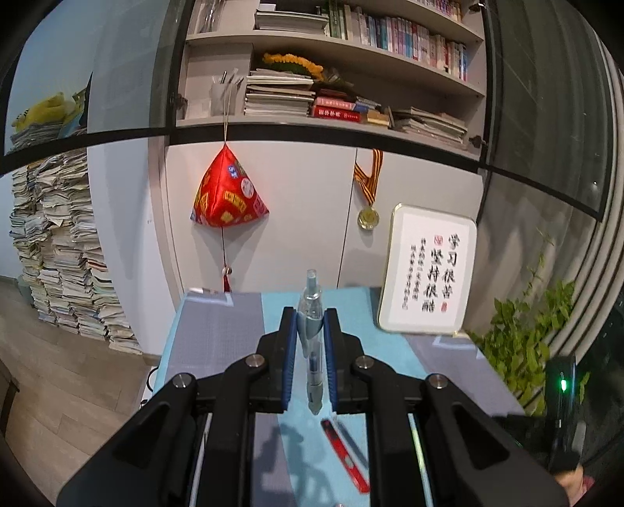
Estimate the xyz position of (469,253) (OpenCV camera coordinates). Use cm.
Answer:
(31.6, -0.3, 41.0)

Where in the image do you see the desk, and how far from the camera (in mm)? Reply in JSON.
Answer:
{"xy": [218, 332], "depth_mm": 389}

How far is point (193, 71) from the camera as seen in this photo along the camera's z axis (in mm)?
480

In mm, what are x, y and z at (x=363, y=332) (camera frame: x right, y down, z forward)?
(95, 147, 427)

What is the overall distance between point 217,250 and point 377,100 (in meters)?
0.790

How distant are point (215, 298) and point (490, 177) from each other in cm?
103.0

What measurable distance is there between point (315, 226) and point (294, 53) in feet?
1.879

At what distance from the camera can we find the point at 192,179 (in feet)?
1.823

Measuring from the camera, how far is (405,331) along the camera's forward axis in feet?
1.394

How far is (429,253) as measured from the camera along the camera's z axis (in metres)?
0.417

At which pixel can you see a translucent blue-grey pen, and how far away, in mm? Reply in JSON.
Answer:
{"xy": [311, 312], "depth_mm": 114}

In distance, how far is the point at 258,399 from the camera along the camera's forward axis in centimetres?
6.4

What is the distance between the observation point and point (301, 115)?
0.582m

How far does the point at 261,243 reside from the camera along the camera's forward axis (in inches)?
26.76

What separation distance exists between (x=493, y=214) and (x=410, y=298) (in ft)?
2.208

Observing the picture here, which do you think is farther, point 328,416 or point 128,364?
point 128,364

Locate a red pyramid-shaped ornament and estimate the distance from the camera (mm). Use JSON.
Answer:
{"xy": [228, 195], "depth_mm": 472}

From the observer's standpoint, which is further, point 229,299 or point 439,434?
point 229,299

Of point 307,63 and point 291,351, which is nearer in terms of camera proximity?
point 291,351

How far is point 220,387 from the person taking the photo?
62 mm
